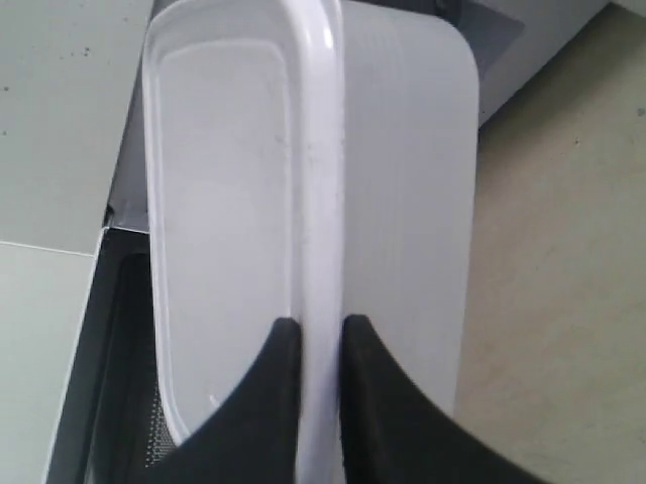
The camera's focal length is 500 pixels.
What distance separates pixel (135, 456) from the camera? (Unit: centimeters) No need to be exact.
36 cm

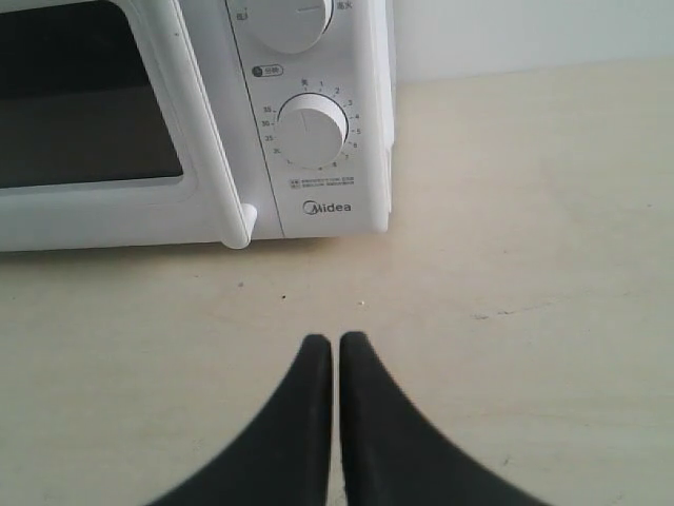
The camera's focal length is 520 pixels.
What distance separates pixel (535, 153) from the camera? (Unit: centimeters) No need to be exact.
49 cm

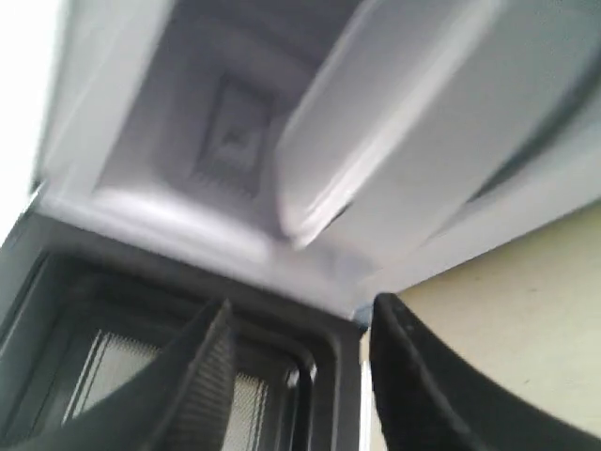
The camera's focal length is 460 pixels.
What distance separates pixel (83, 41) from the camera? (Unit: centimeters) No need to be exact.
19 cm

